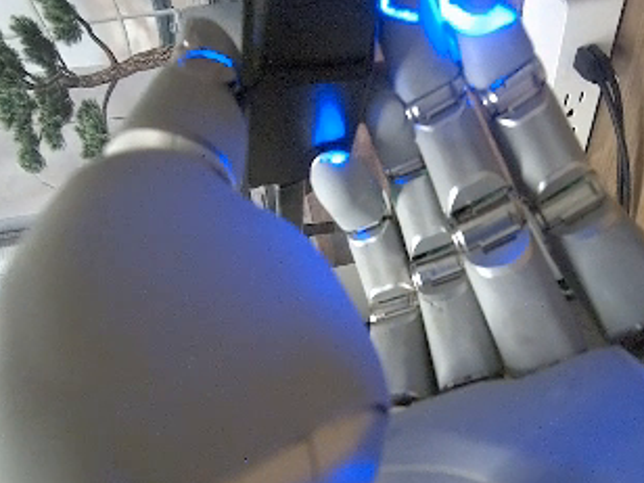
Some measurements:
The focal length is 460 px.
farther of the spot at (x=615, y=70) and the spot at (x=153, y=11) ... the spot at (x=153, y=11)
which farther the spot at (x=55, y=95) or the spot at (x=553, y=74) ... the spot at (x=55, y=95)
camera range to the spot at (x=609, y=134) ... 369 mm
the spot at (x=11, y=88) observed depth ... 471 mm
